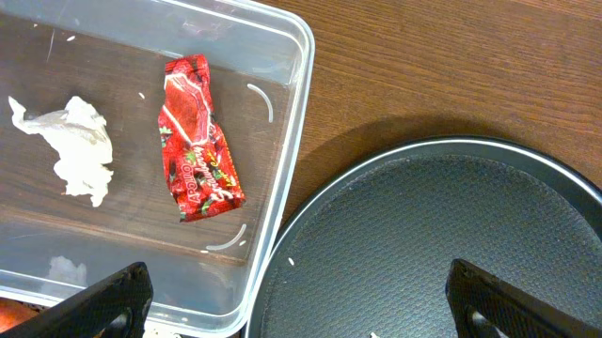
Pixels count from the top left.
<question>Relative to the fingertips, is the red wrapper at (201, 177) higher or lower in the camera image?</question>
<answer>Higher.</answer>
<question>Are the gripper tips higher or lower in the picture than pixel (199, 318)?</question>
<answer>Higher.</answer>
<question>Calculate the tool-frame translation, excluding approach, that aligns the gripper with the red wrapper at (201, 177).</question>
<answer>Left: 8.2 centimetres and down: 4.4 centimetres.</answer>
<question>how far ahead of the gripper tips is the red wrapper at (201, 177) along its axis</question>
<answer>Approx. 15.1 centimetres.</answer>
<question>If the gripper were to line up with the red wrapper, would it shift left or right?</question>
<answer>Left.</answer>
